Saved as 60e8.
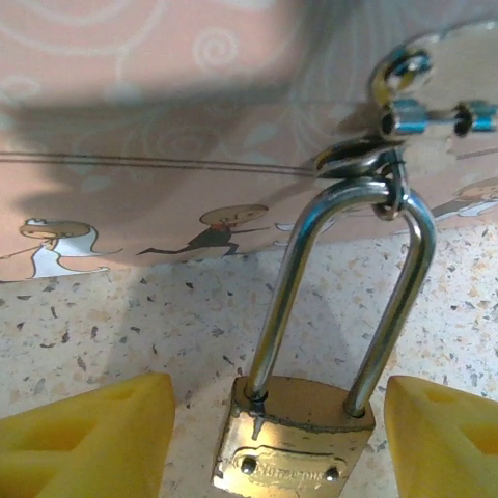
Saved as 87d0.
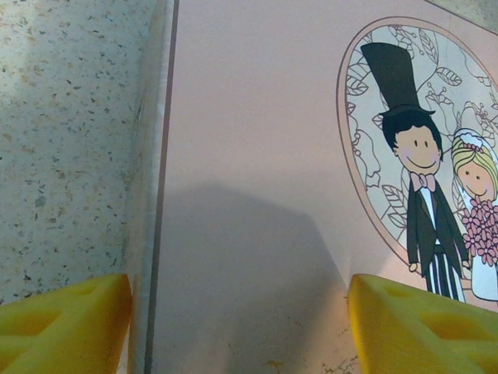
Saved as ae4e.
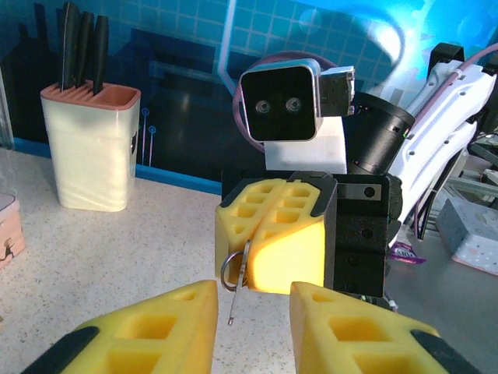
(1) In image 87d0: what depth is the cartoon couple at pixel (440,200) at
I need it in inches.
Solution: 5
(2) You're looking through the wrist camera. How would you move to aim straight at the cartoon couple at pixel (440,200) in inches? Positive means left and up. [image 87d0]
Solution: -3, 0
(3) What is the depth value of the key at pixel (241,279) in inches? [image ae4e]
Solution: 4
